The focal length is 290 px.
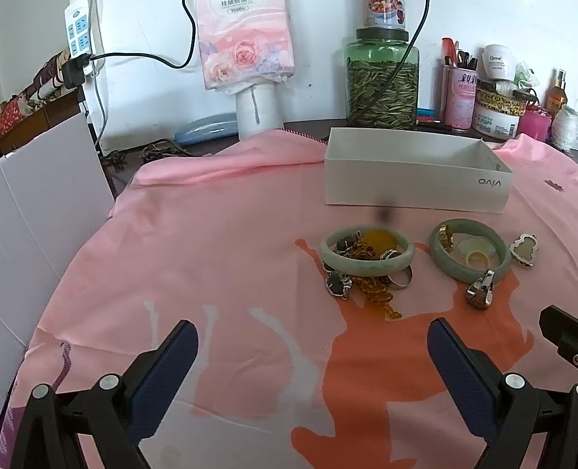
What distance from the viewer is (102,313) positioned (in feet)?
0.61

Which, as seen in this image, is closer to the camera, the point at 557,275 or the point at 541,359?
the point at 541,359

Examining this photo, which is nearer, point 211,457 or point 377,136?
point 211,457

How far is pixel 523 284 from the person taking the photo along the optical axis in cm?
15.9

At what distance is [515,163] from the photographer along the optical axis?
30.7 cm

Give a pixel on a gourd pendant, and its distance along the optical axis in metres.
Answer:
(524, 249), 0.180 metres

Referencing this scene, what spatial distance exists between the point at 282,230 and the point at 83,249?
197 millimetres

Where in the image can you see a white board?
[21, 261]

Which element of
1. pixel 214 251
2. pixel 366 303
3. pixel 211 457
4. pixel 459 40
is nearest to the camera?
pixel 211 457

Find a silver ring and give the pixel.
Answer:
[482, 291]

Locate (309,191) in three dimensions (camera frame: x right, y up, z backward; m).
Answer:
(0.020, 0.043, -0.286)

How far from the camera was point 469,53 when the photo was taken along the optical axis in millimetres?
379

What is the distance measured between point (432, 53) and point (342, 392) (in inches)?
21.67

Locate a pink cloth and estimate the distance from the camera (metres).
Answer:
(230, 251), 0.227 metres

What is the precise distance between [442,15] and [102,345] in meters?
0.66

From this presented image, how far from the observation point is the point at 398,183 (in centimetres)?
23.6

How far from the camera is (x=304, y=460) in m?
0.10

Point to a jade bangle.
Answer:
[366,267]

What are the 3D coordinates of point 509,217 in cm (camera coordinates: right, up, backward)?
(21.7, 1.8, -22.0)

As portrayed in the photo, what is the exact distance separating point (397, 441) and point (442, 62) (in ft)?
1.88

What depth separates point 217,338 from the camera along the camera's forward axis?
0.540ft

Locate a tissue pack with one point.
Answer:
(243, 16)

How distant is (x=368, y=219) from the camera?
9.49 inches
